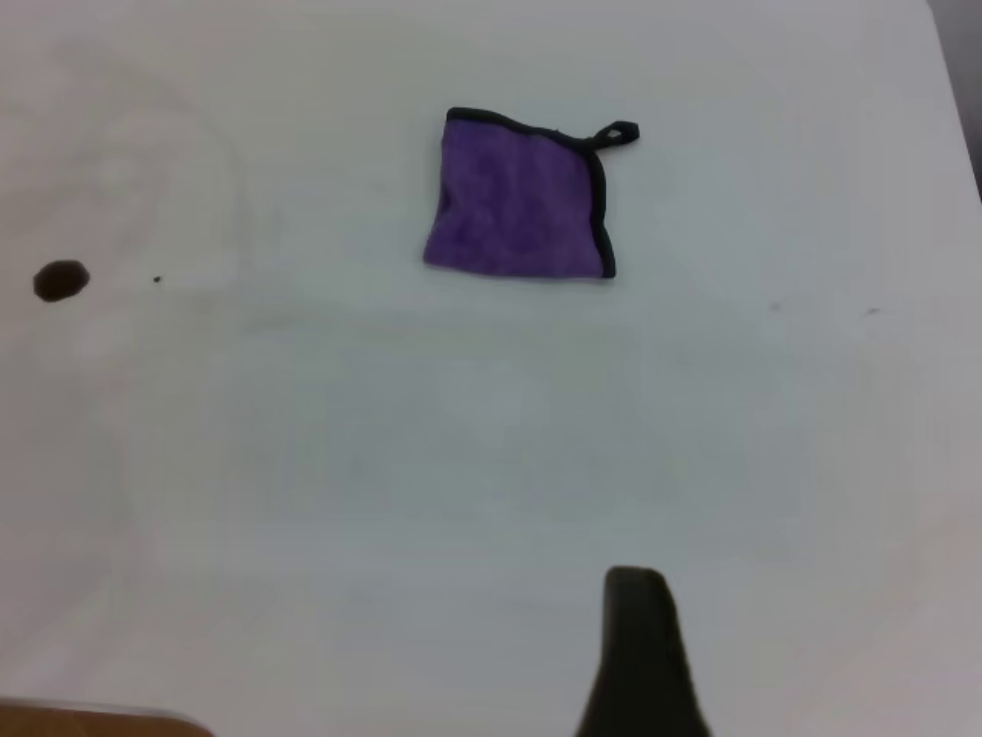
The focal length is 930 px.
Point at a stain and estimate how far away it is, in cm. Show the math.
Location: (59, 280)
Endpoints: (34, 281), (88, 281)
Span in the image = 88 − 34 = 54 px
True span ≈ 3.1 cm
Distance from the camera = focal length × true span / span in the image = 930 × 3.1 / 54 = 53.4 cm
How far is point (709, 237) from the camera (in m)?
0.589
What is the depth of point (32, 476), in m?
0.496
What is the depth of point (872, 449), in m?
0.521
